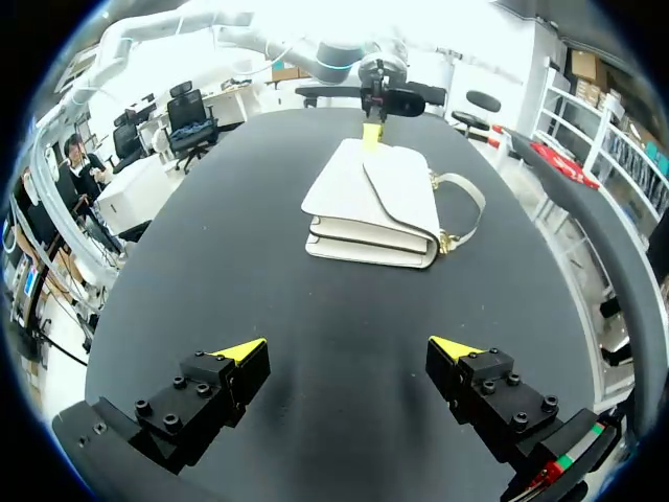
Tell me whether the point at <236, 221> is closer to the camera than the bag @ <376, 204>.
No.
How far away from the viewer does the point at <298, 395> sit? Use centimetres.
14.7 cm.
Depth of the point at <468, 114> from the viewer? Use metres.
1.259 m.
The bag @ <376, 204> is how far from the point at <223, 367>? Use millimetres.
180 mm.
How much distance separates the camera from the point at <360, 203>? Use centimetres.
20.0 cm.
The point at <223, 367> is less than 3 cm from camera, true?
No.
